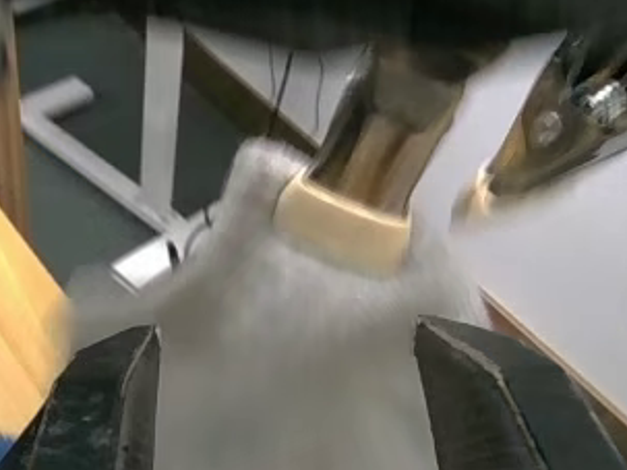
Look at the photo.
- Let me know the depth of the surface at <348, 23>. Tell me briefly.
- Along the camera's viewing axis, the surface at <348, 23> is 8.0 centimeters out.
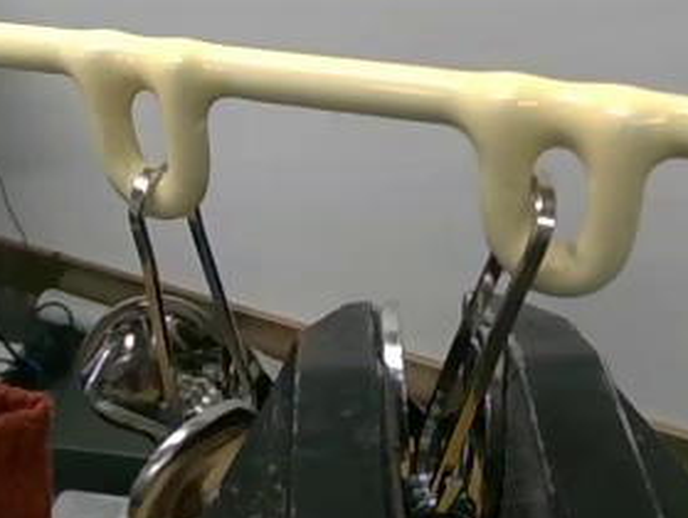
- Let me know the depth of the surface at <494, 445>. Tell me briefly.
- Along the camera's viewing axis, the surface at <494, 445> is 8.4 centimeters out.
